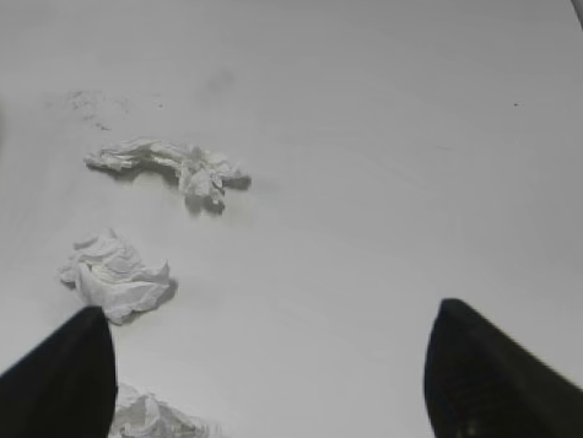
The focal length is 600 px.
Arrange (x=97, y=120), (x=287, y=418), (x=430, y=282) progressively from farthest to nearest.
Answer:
1. (x=97, y=120)
2. (x=430, y=282)
3. (x=287, y=418)

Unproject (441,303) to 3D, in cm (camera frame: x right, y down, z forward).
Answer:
(9.1, 5.1, 36.6)

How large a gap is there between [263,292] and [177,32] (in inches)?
10.63

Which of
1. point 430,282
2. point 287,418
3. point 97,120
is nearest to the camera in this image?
point 287,418

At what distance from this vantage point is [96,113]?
1.491ft

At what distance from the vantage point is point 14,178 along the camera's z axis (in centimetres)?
41.1

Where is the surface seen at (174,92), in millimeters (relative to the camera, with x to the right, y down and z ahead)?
(-92, -100, 474)

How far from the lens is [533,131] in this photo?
0.470 metres

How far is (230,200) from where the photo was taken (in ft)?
1.348

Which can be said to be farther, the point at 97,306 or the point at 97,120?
the point at 97,120

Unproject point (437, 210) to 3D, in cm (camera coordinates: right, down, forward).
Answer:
(10.0, -0.6, 41.6)

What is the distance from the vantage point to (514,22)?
0.559 metres

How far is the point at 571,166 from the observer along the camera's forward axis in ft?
1.477

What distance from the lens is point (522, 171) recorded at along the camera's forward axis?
1.456 feet

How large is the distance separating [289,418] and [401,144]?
227mm

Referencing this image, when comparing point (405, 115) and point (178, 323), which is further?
point (405, 115)

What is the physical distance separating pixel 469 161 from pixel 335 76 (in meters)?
0.131

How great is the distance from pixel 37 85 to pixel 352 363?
1.063 ft

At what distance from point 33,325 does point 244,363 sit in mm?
124

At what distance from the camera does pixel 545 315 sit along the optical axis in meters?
0.370

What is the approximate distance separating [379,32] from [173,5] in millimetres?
187

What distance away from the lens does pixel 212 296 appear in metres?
0.364

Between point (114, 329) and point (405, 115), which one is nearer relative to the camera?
point (114, 329)
